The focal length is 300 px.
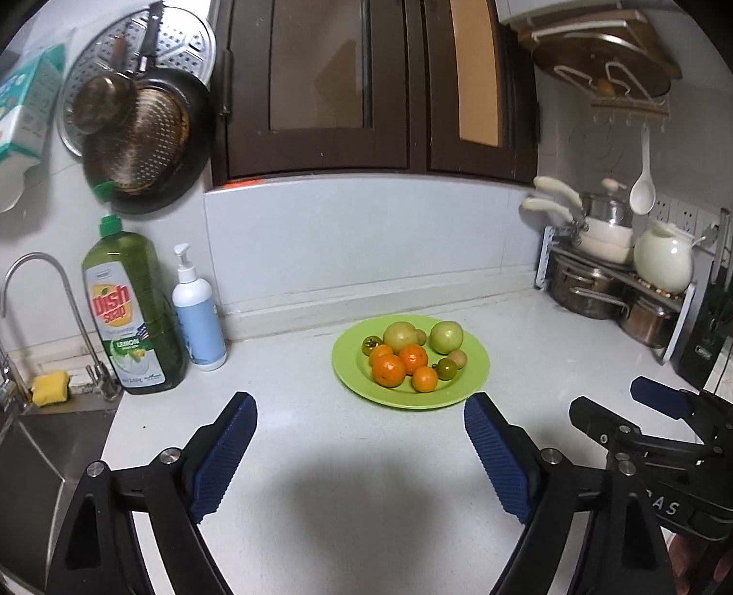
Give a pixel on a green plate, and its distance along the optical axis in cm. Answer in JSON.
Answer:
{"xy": [475, 370], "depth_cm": 37.4}

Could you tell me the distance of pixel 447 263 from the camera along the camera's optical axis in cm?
58.2

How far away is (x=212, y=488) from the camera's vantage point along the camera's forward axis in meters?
0.065

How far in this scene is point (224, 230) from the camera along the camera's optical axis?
0.411m

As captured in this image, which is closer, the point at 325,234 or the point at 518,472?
the point at 518,472

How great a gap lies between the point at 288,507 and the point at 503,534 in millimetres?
194

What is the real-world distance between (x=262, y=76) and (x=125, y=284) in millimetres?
400

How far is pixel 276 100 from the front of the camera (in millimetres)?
424

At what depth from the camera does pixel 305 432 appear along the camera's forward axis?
297 mm

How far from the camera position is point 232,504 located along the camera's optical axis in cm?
20.3

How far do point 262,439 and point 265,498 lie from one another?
0.252 ft

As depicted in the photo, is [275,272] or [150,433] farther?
[275,272]

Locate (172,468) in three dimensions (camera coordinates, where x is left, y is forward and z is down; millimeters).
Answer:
(56, 61, 48)

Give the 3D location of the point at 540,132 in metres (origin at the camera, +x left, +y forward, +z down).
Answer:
(-0.462, 0.601, -0.448)

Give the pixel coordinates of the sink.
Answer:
(21,452)

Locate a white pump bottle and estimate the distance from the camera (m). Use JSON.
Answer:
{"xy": [198, 317], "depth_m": 0.351}

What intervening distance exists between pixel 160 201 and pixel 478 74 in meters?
0.700

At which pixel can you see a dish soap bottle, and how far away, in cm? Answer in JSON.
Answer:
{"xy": [128, 317], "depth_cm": 27.9}

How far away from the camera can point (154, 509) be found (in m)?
0.044

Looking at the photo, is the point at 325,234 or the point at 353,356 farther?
the point at 325,234

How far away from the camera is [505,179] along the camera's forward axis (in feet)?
2.079
